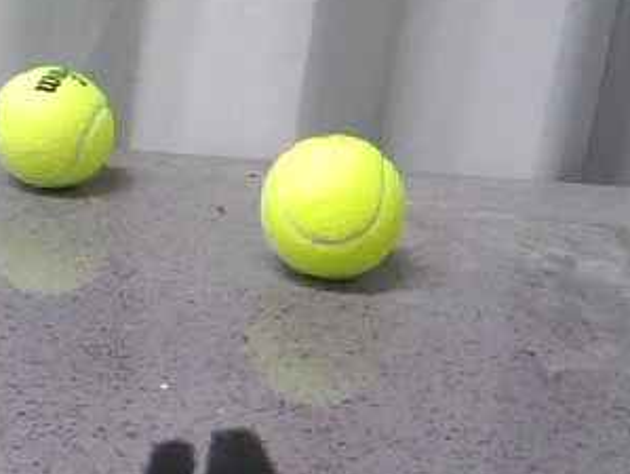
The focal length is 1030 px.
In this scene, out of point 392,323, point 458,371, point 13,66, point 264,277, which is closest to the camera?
point 458,371

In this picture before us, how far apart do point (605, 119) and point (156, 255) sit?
360 millimetres

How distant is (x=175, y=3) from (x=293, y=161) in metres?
0.25

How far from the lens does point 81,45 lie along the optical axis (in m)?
0.66

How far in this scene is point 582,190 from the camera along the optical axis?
0.70m

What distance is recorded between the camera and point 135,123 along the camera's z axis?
70.0cm

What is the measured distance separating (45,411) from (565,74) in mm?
450

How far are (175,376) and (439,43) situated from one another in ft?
1.23

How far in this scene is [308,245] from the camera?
46.1 centimetres

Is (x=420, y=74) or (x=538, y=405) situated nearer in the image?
(x=538, y=405)

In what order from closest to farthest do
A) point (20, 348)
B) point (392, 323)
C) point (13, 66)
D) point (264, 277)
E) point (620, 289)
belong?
point (20, 348)
point (392, 323)
point (264, 277)
point (620, 289)
point (13, 66)

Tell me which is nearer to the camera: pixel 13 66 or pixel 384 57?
pixel 13 66

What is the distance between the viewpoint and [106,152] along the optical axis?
56.7 cm

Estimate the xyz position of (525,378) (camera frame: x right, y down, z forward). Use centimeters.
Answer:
(8.1, 5.4, 41.4)

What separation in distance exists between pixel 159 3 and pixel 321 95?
122 mm

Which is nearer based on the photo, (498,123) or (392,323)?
(392,323)

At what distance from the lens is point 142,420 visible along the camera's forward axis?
0.34 m

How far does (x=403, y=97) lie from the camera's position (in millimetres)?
694

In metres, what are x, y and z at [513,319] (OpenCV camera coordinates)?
(0.087, 0.036, 0.471)

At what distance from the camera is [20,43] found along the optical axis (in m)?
0.64

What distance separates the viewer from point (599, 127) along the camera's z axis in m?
0.72

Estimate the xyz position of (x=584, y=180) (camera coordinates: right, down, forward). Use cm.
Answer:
(18.0, -3.8, 72.5)

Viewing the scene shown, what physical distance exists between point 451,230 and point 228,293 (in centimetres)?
17.0
